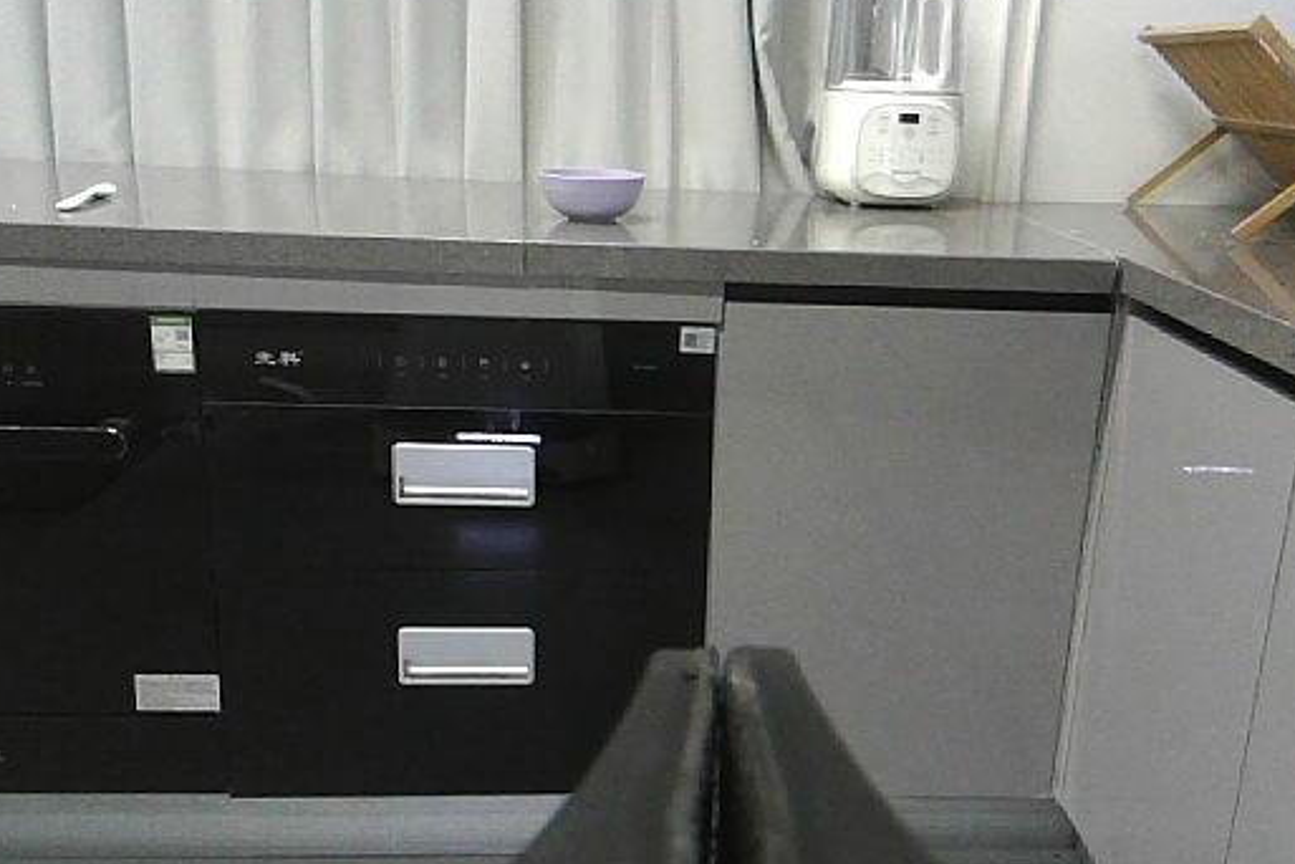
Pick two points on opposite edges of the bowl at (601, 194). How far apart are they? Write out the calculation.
True size ≈ 11.1 cm
Edge pixels: (546, 194), (637, 194)
Apparent size = 637 - 546 = 91 px
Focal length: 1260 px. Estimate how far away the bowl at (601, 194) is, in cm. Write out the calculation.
Depth = focal length * true size / apparent size = 1260 * 11.1 / 91 = 153.7 cm
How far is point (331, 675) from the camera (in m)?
1.557
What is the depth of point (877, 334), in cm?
146.0
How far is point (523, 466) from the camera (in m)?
1.491
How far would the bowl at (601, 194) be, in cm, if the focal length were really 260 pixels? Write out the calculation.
Depth = focal length * true size / apparent size = 260 * 11.1 / 91 = 31.7 cm
